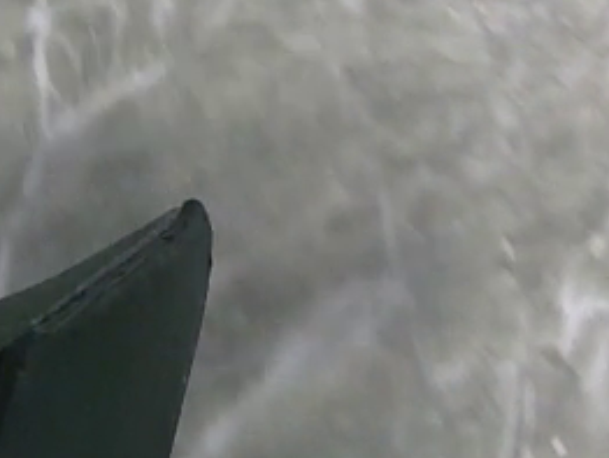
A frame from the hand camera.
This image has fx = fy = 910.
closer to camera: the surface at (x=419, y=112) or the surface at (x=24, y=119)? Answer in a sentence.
The surface at (x=24, y=119) is nearer the lens.

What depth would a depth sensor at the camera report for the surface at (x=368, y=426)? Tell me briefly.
22.4 cm, roughly.

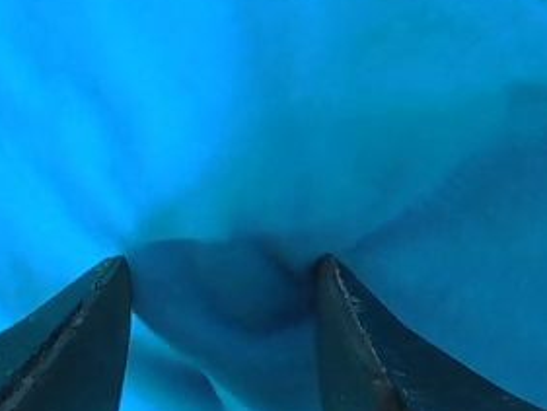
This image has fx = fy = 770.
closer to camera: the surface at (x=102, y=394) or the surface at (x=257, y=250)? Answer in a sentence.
The surface at (x=102, y=394) is nearer the lens.

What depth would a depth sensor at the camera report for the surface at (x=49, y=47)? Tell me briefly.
14.4 cm, roughly.

